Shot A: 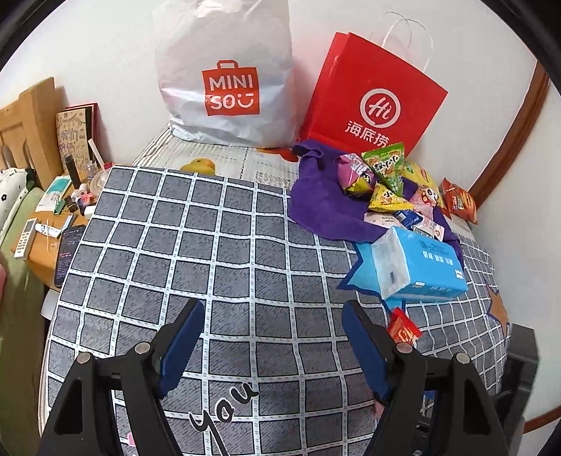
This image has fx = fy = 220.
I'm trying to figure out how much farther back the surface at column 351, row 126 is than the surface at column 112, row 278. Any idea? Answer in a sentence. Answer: I'd say 223 mm.
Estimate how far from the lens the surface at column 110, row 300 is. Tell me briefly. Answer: Roughly 158 mm.
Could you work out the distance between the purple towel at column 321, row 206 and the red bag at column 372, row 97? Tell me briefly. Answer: Best guess: 260 mm.
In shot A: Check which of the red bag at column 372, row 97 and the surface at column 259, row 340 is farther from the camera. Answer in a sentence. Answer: The red bag at column 372, row 97 lies farther out.
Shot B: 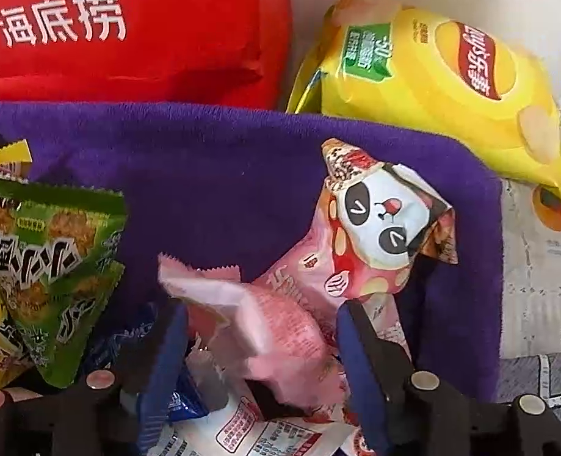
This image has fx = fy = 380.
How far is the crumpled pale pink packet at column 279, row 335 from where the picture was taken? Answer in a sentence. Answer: The camera is 115 mm from the crumpled pale pink packet at column 279, row 335.
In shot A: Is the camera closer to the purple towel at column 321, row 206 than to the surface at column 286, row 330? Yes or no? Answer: no
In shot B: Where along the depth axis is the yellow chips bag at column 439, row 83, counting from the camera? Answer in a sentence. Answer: The depth is 185 mm.
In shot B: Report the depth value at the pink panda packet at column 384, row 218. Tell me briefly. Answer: 121 mm.
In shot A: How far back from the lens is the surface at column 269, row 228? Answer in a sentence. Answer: The camera is 276 mm from the surface at column 269, row 228.
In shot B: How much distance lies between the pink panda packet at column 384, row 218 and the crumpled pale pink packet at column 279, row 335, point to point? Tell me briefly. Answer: 51 mm or so.
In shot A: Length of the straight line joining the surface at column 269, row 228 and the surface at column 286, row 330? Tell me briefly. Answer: Close to 126 mm.
